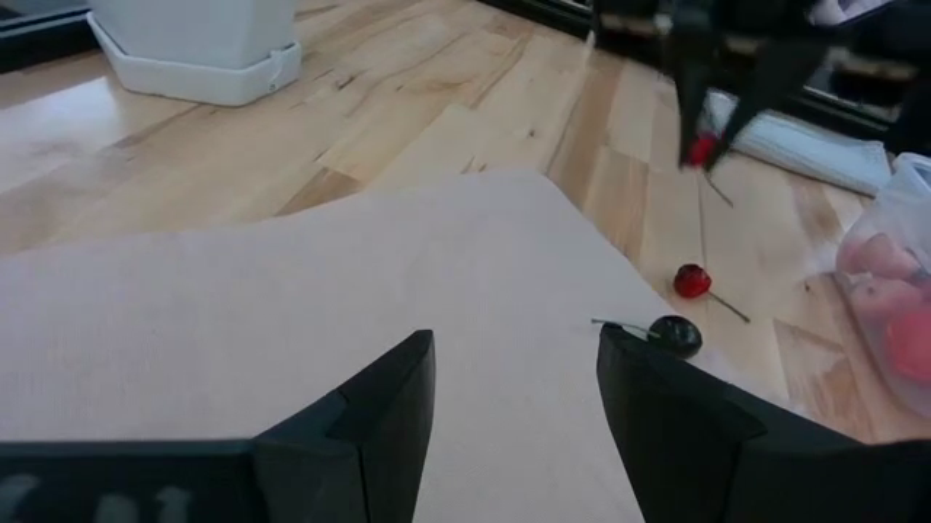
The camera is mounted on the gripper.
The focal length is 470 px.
Input: How far in front of the tool tip does the dark cherry seen at x=672, y=334 sit along the approach axis, ignoring sideways offset?
Output: 4.5 in.
Input: Left of the end effector or right of it, where's the dark cherry seen at x=672, y=334?
Output: Hmm, right.
